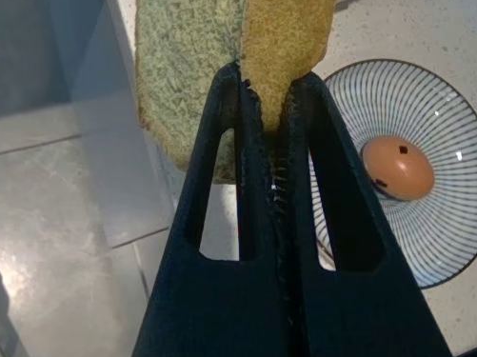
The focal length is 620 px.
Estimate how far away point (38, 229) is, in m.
1.253
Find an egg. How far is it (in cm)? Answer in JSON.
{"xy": [396, 167], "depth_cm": 46.1}
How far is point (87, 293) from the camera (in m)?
1.245
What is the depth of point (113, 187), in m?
1.302
